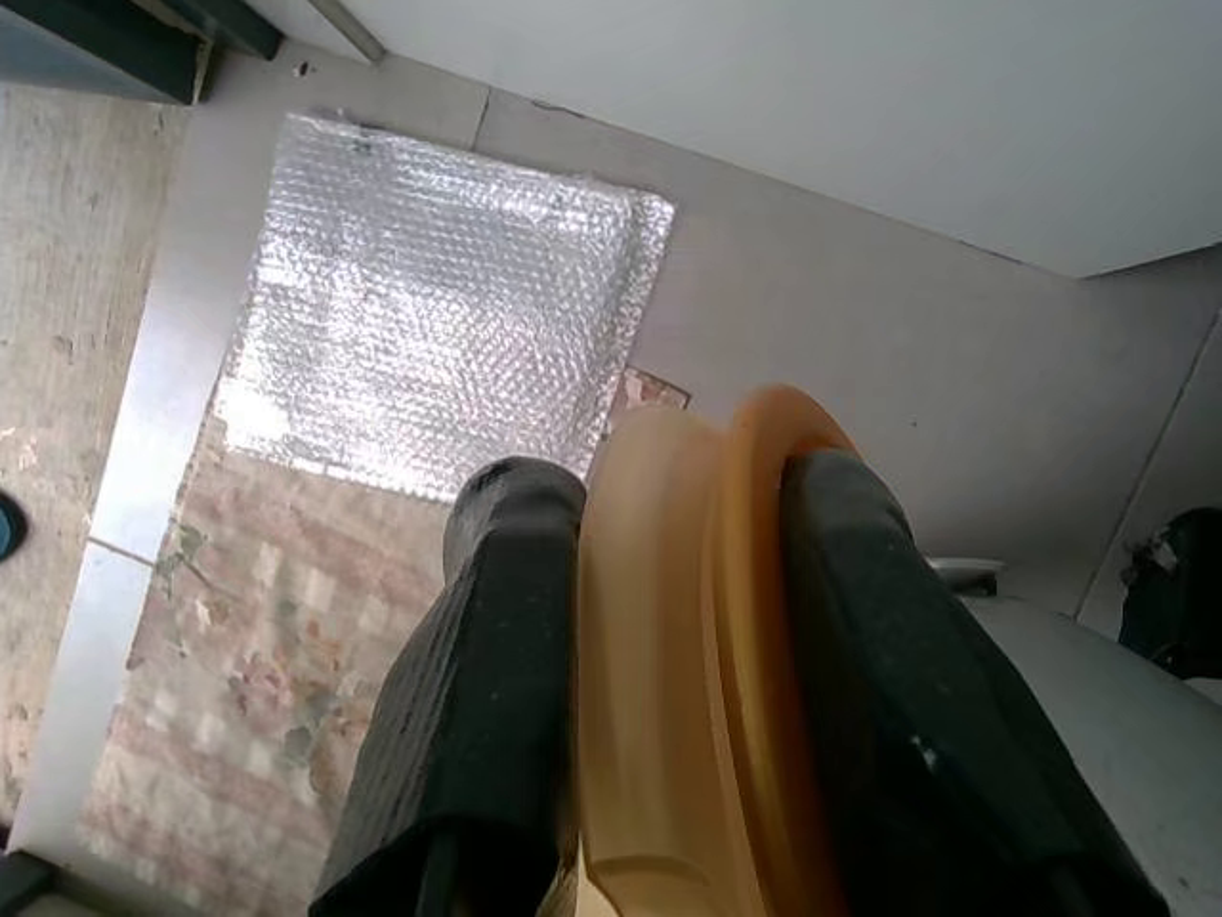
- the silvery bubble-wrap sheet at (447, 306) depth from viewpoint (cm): 63.1
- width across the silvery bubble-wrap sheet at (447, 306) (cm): 32.8
